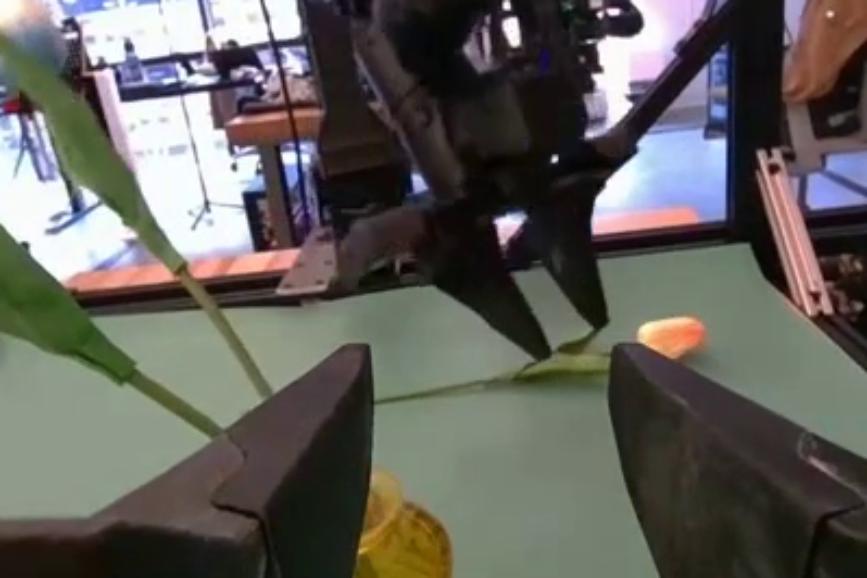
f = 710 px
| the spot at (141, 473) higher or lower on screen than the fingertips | lower |
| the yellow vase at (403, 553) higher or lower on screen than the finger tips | lower |
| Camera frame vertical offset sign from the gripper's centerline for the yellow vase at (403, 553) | down |
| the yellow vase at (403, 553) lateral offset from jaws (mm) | left 19 |
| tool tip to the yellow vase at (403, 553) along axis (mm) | 105 |
